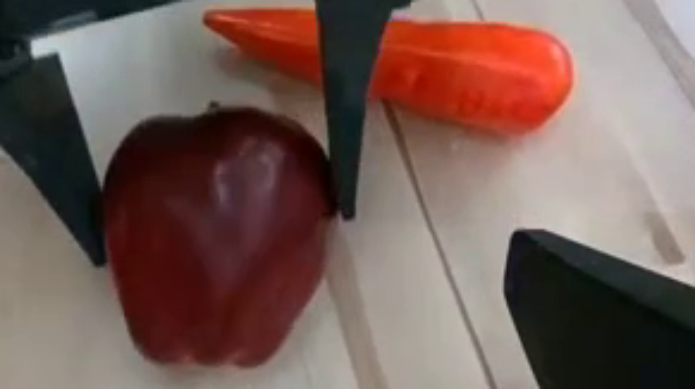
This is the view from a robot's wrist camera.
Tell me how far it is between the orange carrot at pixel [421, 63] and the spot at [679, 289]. Approximately 219 mm.
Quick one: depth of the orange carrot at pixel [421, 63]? Approximately 308 mm.
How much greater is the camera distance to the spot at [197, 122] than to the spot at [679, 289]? Approximately 146 mm.
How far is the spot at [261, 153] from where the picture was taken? Approximately 238 mm.
